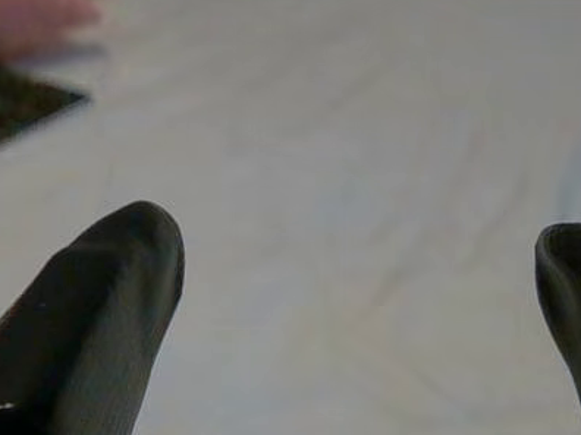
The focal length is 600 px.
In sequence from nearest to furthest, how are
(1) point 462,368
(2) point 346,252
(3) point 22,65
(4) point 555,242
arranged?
(4) point 555,242 < (1) point 462,368 < (2) point 346,252 < (3) point 22,65

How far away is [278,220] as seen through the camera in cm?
38.0

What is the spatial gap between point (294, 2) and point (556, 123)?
0.432 meters

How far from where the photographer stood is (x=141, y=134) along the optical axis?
47.2 centimetres

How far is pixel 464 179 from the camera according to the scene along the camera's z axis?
422 millimetres

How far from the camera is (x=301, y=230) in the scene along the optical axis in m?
0.372

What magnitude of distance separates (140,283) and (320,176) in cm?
34.5

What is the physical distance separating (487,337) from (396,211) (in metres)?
0.115

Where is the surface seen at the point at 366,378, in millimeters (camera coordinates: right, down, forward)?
(35, 75, 279)

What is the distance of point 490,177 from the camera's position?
1.392 feet

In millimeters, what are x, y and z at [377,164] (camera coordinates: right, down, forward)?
(65, -39, 438)

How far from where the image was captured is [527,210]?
1.285 ft

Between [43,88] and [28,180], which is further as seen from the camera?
[43,88]

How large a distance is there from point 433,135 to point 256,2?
42.1 cm

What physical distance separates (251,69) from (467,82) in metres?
0.213

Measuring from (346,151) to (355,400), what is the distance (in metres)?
0.228

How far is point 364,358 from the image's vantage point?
0.949ft

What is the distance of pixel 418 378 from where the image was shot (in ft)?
0.914

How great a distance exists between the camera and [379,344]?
295 mm

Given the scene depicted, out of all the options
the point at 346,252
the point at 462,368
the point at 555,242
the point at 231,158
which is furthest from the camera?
the point at 231,158

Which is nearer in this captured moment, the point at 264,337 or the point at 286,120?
the point at 264,337

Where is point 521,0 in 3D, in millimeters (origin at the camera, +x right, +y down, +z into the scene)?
(323, -304, 797)

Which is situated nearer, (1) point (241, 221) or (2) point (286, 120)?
(1) point (241, 221)
